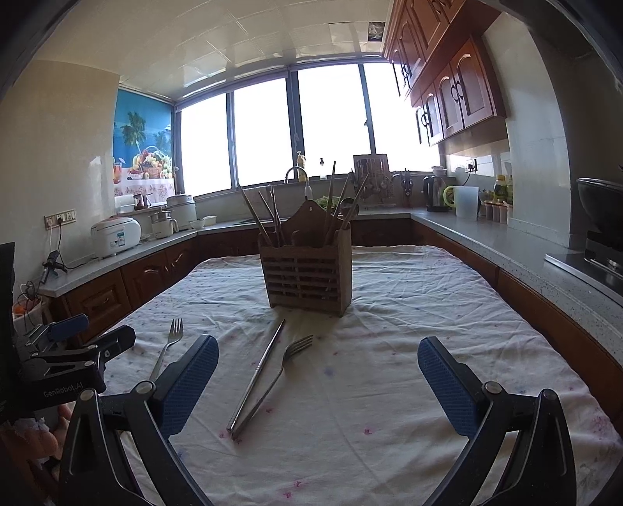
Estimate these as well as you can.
Operator: Tell which is farther away: the white dotted tablecloth seen at (421, 311) or point (457, 323).
Robot: white dotted tablecloth seen at (421, 311)
Operator: At what distance from the camera does the wooden slatted utensil holder seen at (308, 269) appear (inches)?
Robot: 15.1
Operator: Please give distance of the metal chopstick seen at (259, 366) from the metal fork seen at (168, 345). Use inches.
Robot: 6.7
Operator: From the camera, how far is the metal chopstick seen at (259, 366) (inches)?
Robot: 10.7
Operator: Not the pixel distance, the real one: how far is the wooden slatted utensil holder seen at (308, 269) from the white dotted tablecloth seen at (421, 311) (inches)?
Robot: 7.7
Operator: Along the camera's optical axis, how much farther is point (213, 209) than the metal fork seen at (168, 345) (inches)?
Robot: 68.8
Operator: Find the distance between point (372, 220) and the camera. Use inches.
Robot: 53.4
Operator: Kindly provide the distance between point (213, 209) and point (457, 323). Use inches.
Robot: 86.6
